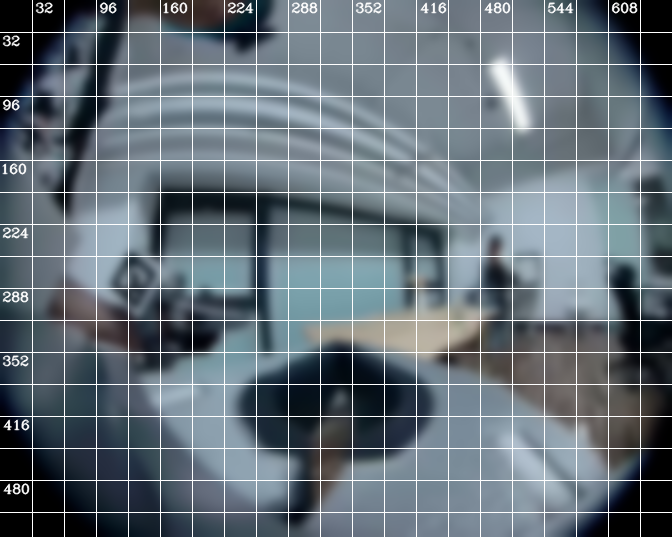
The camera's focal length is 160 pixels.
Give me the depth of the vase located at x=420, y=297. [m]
1.27 m
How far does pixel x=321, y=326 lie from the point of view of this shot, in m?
1.04 m
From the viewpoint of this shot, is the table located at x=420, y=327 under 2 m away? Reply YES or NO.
YES
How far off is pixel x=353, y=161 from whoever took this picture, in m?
1.29 m
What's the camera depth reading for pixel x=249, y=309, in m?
1.17 m
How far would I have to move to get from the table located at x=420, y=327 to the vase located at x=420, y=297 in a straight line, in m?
0.45 m
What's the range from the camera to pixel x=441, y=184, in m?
1.63 m
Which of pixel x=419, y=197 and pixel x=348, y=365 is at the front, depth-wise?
pixel x=348, y=365
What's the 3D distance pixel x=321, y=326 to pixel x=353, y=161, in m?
1.40 m
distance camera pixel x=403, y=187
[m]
1.70 m
